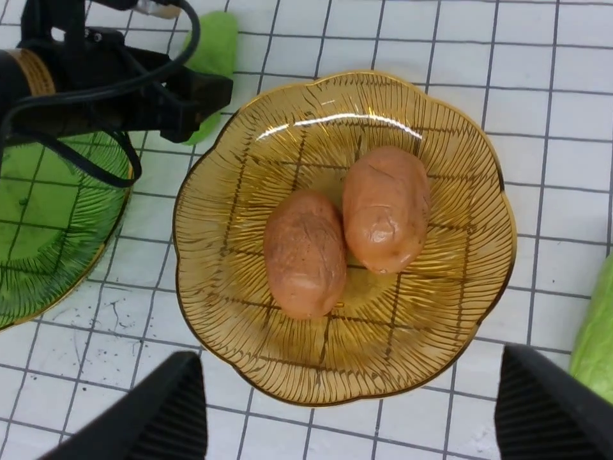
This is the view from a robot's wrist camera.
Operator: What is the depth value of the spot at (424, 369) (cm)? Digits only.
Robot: 38.6
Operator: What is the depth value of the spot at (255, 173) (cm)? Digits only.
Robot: 48.5
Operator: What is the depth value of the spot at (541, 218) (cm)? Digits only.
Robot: 43.0
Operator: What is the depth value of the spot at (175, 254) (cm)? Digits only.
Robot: 44.9
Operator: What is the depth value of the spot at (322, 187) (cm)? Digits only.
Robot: 47.3
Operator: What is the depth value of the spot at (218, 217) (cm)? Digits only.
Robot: 47.4
